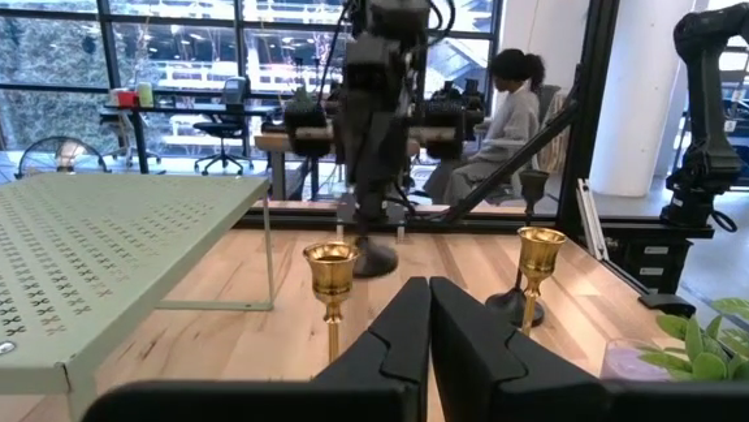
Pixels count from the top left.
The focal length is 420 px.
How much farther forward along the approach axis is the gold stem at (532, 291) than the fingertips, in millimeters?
164 mm
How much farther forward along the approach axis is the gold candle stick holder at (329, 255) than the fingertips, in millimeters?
131 mm
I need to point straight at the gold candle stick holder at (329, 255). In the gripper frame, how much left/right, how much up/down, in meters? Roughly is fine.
left: 0.05 m, down: 0.05 m
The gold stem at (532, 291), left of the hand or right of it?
right
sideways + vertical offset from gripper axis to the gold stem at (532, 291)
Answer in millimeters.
right: 87 mm, down: 87 mm
